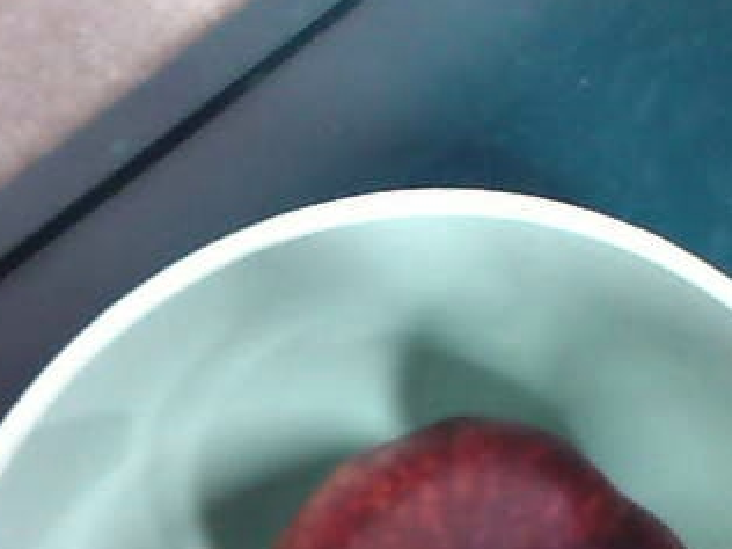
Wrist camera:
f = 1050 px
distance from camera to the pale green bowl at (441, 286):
15.3 cm
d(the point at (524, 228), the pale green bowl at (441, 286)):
2.1 cm
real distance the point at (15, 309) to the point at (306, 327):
5.6 cm
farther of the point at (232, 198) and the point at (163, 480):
the point at (232, 198)
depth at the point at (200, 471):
16.5 cm
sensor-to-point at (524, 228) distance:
13.5 cm
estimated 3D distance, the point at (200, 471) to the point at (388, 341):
3.5 cm
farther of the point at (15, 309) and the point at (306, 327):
the point at (15, 309)
